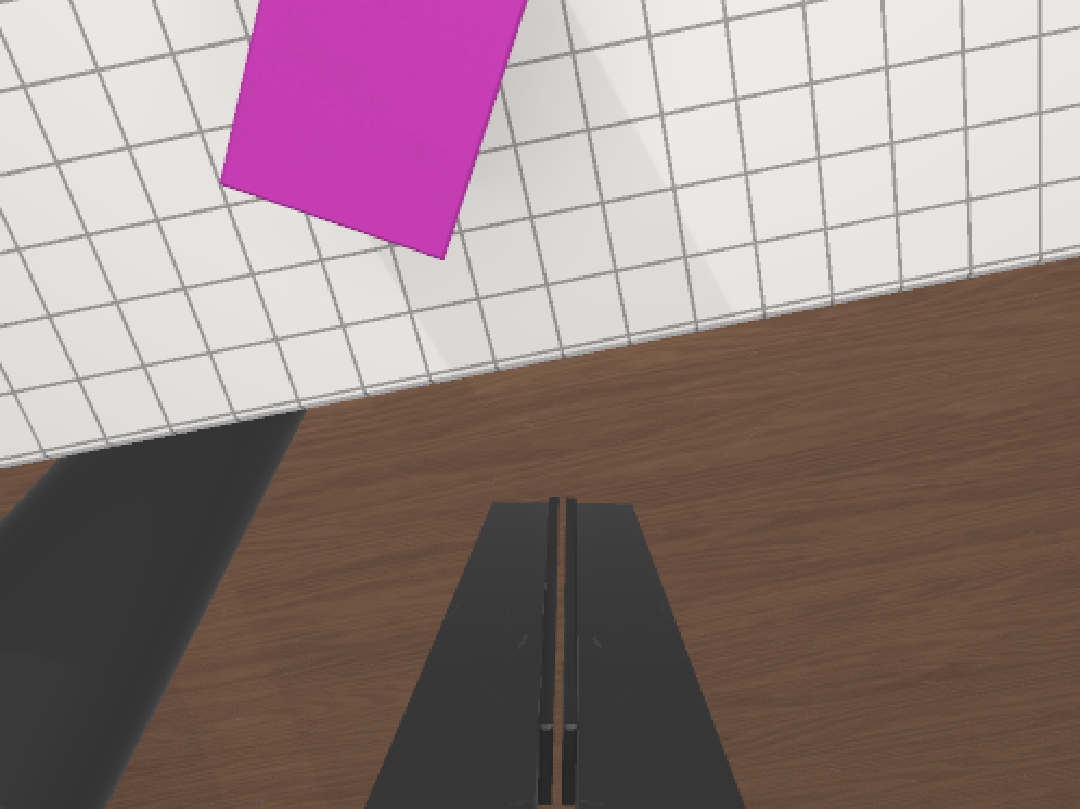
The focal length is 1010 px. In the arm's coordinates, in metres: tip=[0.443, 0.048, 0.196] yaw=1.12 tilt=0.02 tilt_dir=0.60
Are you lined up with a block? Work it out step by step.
Block: at (376, 61)
Where the gripper would land: (558, 248)
Gap right in the image ~ -0.030 m
Gap up in the image ~ 0.049 m
Image right, in the arm's axes = (cos(yaw), sin(yaw)) = (cos(1.12), sin(1.12)) = (0.436, 0.900)
Image up, in the arm's axes = (-sin(yaw), cos(yaw)) = (-0.900, 0.436)
Move = gap right * image right + gap up * image up = -0.030 * (0.436, 0.900) + 0.049 * (-0.900, 0.436) = (-0.057, -0.006) m
New position = tip + move = (0.443, 0.048) + (-0.057, -0.006) = (0.386, 0.042) m
Distance to move = sqrt((-0.057)**2 + (-0.006)**2) = 0.057 m
Lined up (within 0.02 m)? 0.057 >= 0.02, so no
